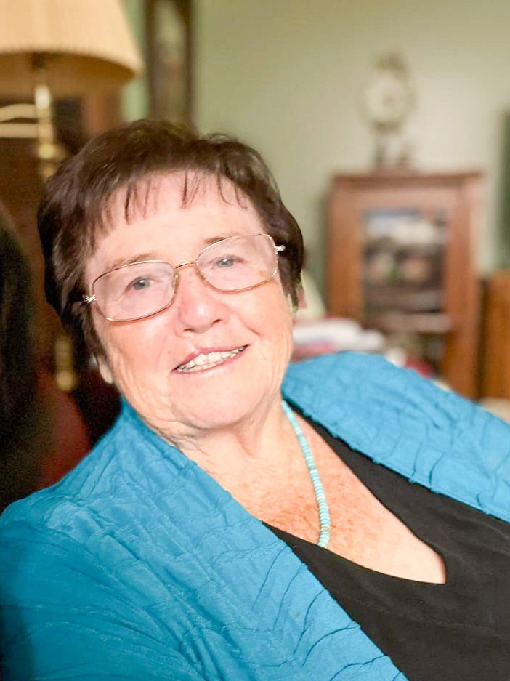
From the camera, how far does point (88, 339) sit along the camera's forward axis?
89cm

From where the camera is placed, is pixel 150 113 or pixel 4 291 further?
pixel 150 113

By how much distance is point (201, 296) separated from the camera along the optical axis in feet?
2.69

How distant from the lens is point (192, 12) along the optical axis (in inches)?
148

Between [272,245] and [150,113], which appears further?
[150,113]

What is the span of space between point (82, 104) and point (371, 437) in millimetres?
1770

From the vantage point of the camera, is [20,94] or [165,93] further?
[165,93]

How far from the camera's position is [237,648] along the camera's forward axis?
664 millimetres

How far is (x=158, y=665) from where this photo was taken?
0.63 meters

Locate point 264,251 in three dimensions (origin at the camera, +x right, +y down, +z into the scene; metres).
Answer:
(0.01, -0.13, 0.90)

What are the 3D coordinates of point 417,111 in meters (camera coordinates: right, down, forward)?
(1.00, -1.41, 3.86)

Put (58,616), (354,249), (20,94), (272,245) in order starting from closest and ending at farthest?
(58,616) < (272,245) < (20,94) < (354,249)

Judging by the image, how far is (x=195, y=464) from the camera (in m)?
0.80

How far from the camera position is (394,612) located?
0.75m

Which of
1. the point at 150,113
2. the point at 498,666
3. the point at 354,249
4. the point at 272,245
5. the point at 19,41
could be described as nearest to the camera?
the point at 498,666

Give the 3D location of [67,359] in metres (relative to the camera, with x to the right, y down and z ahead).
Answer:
(-0.30, 0.03, 1.00)

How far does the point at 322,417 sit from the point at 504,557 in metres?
0.33

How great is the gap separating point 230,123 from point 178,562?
3.80m

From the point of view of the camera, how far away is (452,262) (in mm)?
3434

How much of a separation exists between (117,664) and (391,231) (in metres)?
3.15

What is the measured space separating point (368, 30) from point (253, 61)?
2.39ft

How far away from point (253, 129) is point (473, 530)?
11.8 ft

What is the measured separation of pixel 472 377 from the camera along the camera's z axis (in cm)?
357
